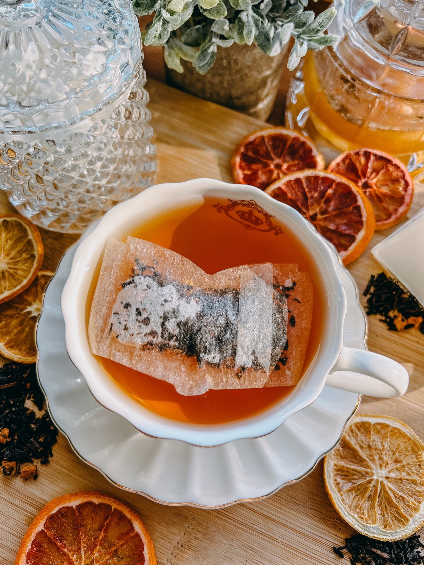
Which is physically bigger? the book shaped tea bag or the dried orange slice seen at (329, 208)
book shaped tea bag

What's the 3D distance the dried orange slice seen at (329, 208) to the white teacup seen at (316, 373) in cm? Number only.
10

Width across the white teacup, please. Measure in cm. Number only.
9

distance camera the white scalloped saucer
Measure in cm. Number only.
28

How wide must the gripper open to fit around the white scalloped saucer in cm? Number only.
12

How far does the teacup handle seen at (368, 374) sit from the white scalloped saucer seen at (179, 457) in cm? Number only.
9

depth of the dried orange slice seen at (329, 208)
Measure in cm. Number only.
32

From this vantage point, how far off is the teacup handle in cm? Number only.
24

